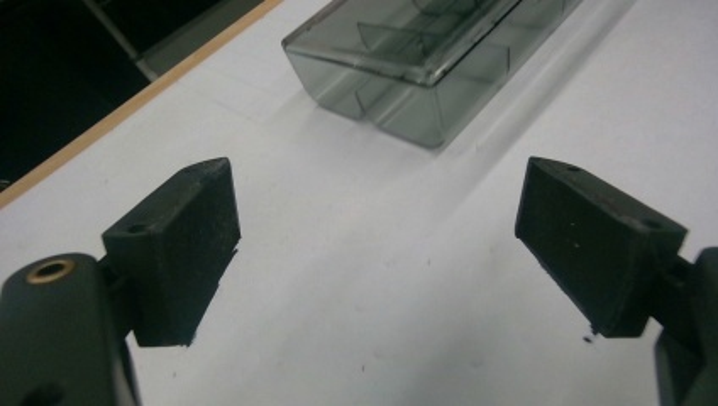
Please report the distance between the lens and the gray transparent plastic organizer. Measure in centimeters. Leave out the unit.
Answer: 16.7
